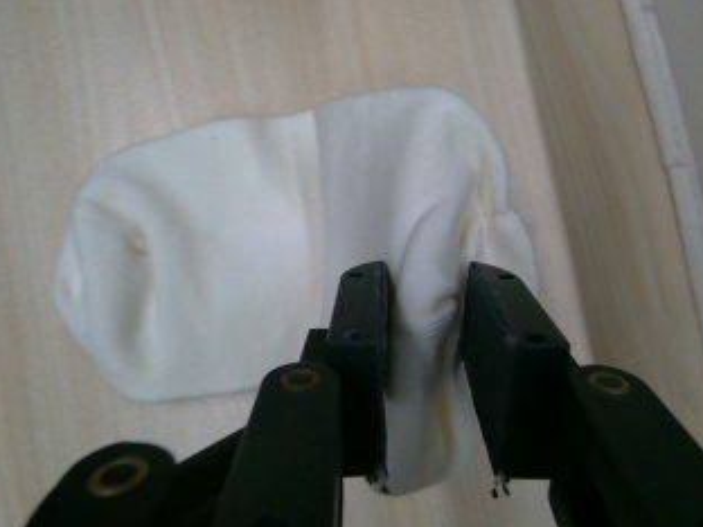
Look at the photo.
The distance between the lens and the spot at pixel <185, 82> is 16.8 cm.
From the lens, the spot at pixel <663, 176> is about 16.0 cm away.
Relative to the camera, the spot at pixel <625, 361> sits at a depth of 15.7 cm.
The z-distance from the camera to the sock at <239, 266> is 16.3 cm.
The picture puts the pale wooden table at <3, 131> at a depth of 16.9 cm.
